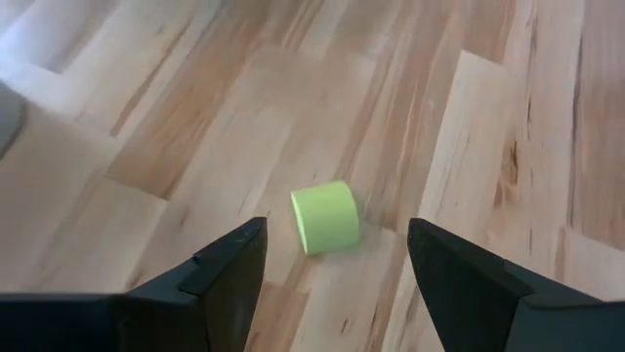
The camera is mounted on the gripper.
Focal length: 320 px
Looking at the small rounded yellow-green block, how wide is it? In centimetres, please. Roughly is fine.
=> 3 cm.
